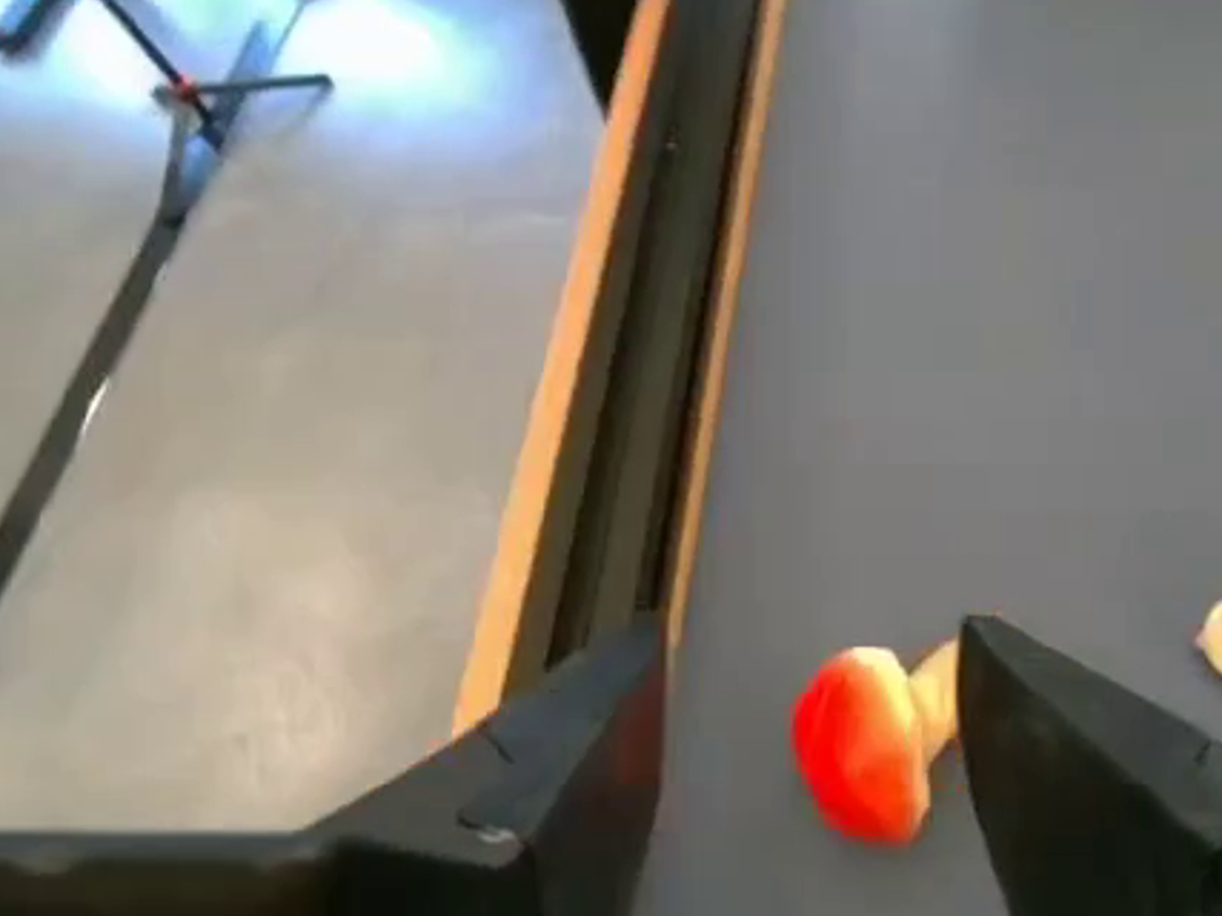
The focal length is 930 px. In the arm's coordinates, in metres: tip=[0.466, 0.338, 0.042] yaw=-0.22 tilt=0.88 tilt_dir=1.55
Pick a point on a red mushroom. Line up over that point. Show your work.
Red mushroom: at (868, 745)
Going straight down, the gripper lands at: (852, 712)
Offset right in the picture: about 0.002 m
Offset up in the picture: about -0.005 m
Picture right, in the arm's axes = (cos(yaw), sin(yaw)) = (cos(-0.22), sin(-0.22)) = (0.976, -0.218)
Picture up, in the arm's axes = (-sin(yaw), cos(yaw)) = (0.218, 0.976)
Move = offset right * picture right + offset up * picture up = 0.002 * (0.976, -0.218) + (-0.005) * (0.218, 0.976) = (0.001, -0.005) m
New position = tip + move = (0.466, 0.338) + (0.001, -0.005) = (0.467, 0.333) m
Distance to move = sqrt(0.001^2 + (-0.005)^2) = 0.005 m
Lined up before the move (within 0.02 m)? 0.005 < 0.02, so yes
